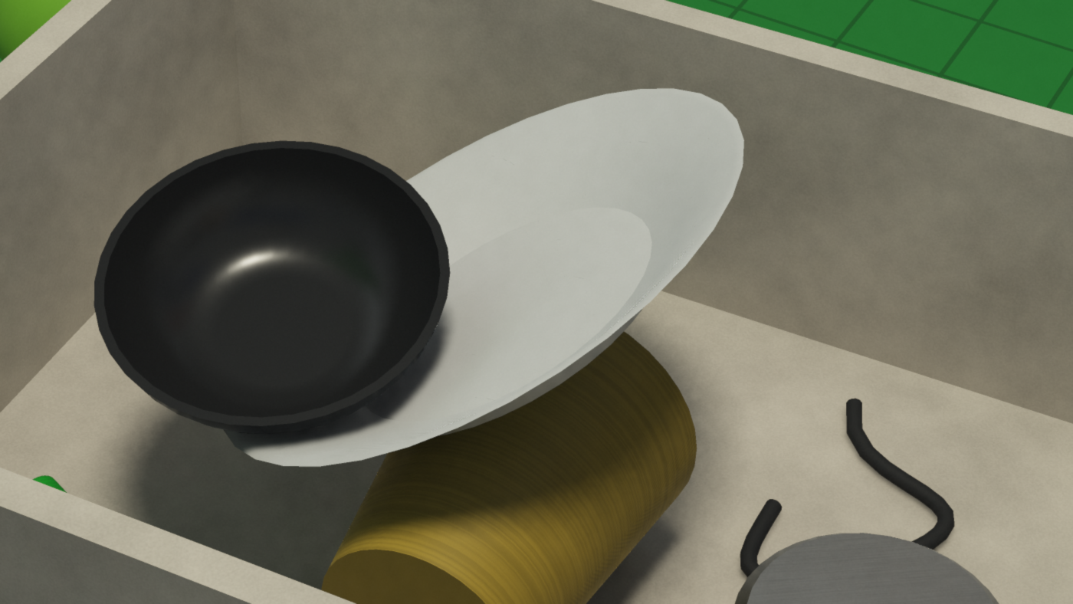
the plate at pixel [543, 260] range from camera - 28 inches.
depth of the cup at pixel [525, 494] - 26 inches.
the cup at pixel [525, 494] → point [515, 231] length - 4 inches.
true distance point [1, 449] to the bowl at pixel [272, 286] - 5 inches.
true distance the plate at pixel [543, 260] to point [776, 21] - 12 inches.
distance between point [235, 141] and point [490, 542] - 12 inches.
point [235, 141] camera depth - 35 inches.
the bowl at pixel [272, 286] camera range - 28 inches.
